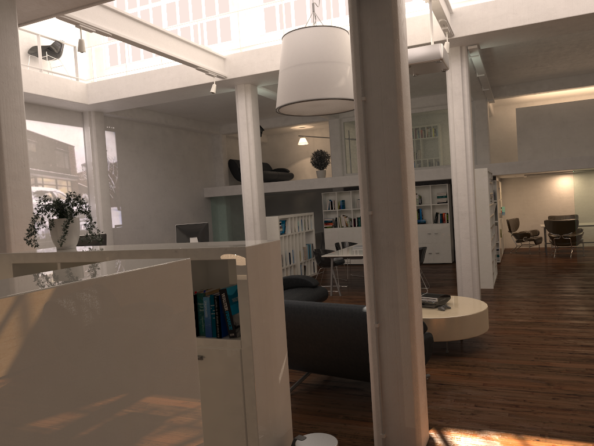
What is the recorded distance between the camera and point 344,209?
17264 millimetres

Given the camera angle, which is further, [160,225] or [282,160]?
[282,160]

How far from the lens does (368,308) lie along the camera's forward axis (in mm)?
4394

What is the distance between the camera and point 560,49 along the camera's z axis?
38.9 ft

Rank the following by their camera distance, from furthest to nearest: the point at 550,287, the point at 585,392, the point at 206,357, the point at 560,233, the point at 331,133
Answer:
1. the point at 331,133
2. the point at 560,233
3. the point at 550,287
4. the point at 585,392
5. the point at 206,357

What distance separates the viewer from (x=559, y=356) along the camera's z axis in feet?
21.8

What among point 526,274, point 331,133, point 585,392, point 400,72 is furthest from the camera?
point 331,133

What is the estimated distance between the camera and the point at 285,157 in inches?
900

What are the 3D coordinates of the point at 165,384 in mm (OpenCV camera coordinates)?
(-676, 828, 2646)

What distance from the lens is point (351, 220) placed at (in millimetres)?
17277

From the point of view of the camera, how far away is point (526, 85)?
15265 millimetres

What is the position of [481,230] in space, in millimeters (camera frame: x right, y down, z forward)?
(4142, 176, 11569)

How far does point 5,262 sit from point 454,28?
817 cm

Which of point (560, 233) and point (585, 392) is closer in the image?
point (585, 392)

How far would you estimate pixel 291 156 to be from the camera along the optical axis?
74.6ft

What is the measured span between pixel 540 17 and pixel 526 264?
817 cm

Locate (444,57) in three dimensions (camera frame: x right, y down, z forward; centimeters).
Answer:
(204, -229, 711)

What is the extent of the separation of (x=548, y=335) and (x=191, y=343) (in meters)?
6.46

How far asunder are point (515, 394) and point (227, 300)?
3.65 meters

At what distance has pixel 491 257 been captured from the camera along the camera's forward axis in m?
11.5

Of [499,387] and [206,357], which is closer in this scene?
[206,357]

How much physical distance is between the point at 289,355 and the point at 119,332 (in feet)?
11.7

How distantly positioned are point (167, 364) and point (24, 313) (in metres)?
0.92
